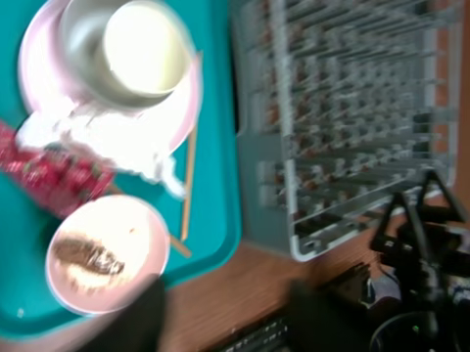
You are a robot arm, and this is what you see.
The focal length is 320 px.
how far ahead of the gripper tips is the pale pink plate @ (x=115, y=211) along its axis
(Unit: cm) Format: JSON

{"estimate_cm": 22.4}

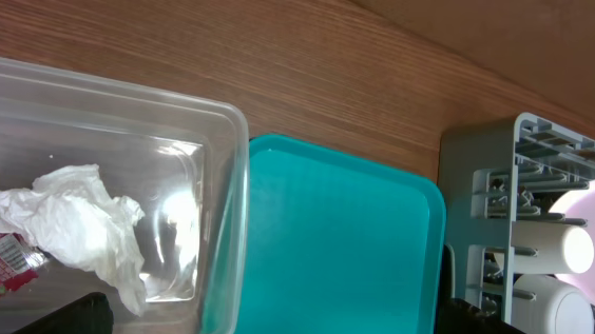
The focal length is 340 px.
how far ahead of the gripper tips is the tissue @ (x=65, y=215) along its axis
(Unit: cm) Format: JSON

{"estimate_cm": 15.2}

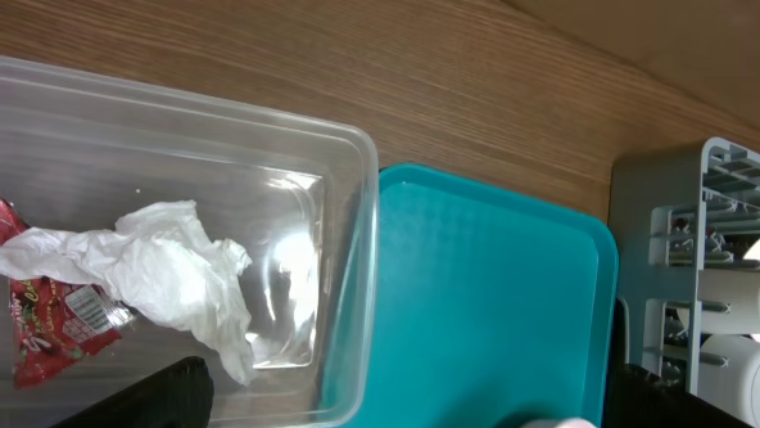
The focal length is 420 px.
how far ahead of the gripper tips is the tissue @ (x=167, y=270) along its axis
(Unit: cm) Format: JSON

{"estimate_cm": 15.3}

